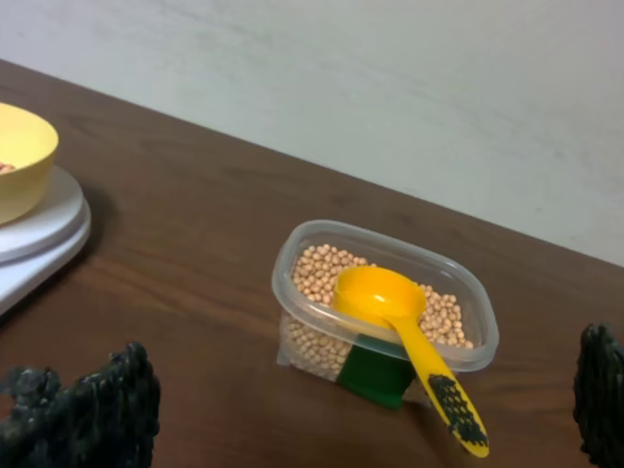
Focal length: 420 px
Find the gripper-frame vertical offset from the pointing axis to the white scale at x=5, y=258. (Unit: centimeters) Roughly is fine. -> down: 5 cm
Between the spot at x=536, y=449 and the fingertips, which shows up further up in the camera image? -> the fingertips
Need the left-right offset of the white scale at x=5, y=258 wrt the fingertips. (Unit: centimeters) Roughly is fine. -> left: 22 cm
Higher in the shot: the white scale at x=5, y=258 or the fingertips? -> the white scale at x=5, y=258
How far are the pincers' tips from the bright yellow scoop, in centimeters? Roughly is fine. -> 21 cm
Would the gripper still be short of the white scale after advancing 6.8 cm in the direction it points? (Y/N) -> Y
